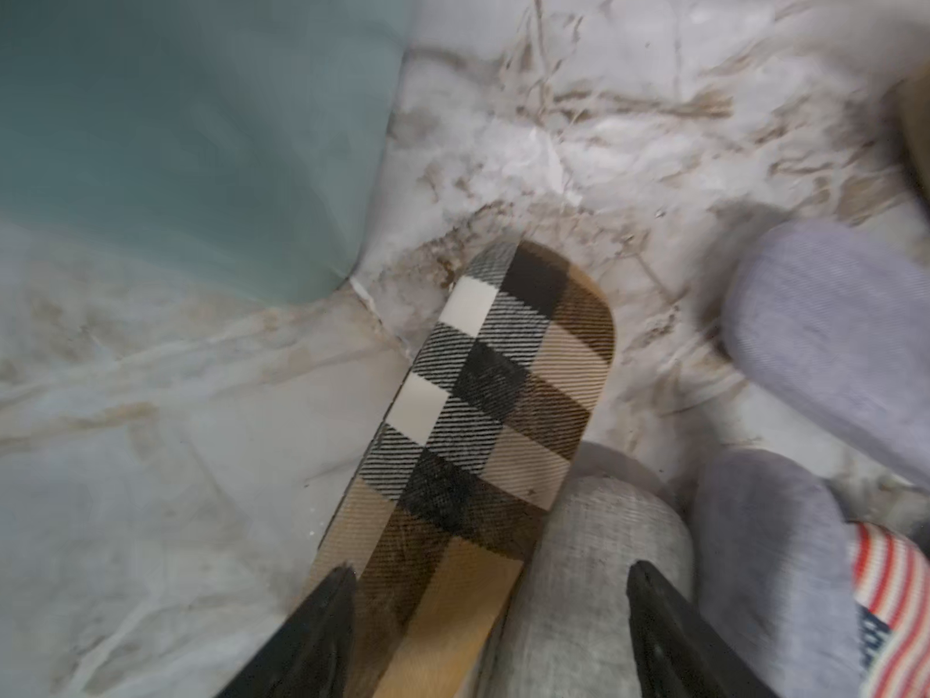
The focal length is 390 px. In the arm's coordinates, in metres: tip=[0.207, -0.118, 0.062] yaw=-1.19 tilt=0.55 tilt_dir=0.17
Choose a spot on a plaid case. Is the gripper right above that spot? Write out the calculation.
Plaid case: pixel (435, 527)
Going straight down, the gripper lands at: (480, 550)
Gap right in the image ≈ -0.013 m
Gap up in the image ≈ 0.007 m
Image right, in the arm's axes = (cos(yaw), sin(yaw)) = (cos(-1.19), sin(-1.19)) = (0.372, -0.928)
Image up, in the arm's axes = (-sin(yaw), cos(yaw)) = (0.928, 0.372)
Move = gap right · image right + gap up · image up = -0.013 · (0.372, -0.928) + 0.007 · (0.928, 0.372) = (0.002, 0.015) m
Target = tip + move = (0.207, -0.118) + (0.002, 0.015) = (0.209, -0.103) m
Length of the move = √(0.002² + 0.015²) = 0.015 m
Lined up (within 0.02 m)? 0.015 < 0.02, so yes
